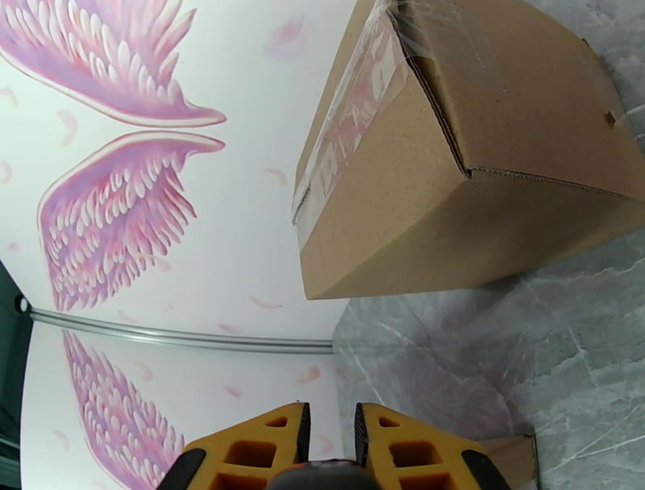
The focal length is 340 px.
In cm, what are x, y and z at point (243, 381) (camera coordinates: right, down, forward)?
(-22.3, 34.6, 79.5)

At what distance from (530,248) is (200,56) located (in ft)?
1.215

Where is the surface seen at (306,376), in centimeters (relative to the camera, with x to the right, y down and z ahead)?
(-6.2, 34.0, 83.7)

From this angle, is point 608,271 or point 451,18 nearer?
point 451,18

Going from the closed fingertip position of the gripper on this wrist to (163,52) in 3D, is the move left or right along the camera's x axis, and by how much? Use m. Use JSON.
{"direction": "left", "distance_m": 0.195}

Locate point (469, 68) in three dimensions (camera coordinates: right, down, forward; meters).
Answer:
(0.043, -0.054, 0.088)

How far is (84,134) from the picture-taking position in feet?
1.203

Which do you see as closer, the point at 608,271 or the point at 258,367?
the point at 608,271

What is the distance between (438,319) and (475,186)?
32.1cm

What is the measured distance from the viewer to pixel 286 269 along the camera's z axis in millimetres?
633

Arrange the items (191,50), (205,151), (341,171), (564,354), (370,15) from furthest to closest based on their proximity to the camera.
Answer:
(205,151) > (191,50) > (564,354) > (341,171) > (370,15)

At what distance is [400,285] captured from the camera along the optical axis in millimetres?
239

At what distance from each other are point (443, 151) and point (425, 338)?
1.167 feet

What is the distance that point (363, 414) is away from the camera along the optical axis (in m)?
0.079

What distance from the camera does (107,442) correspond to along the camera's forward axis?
0.593 meters

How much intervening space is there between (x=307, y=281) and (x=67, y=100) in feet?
1.357

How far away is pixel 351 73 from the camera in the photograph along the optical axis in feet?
0.420

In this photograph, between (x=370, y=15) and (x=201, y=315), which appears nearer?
(x=370, y=15)

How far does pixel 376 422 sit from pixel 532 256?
0.158 metres

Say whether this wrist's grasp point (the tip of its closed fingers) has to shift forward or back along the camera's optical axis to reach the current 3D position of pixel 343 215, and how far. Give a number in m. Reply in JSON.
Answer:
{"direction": "forward", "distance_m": 0.077}

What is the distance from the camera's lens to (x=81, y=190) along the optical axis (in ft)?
1.449

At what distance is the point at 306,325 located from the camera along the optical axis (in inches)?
32.11

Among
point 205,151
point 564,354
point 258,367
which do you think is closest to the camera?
point 564,354

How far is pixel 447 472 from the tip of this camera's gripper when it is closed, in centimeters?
4.2

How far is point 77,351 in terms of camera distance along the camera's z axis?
717mm

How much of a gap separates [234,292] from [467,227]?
63.2 centimetres

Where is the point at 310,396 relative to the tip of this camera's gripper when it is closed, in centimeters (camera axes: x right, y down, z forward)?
(-5.5, 33.5, 71.3)
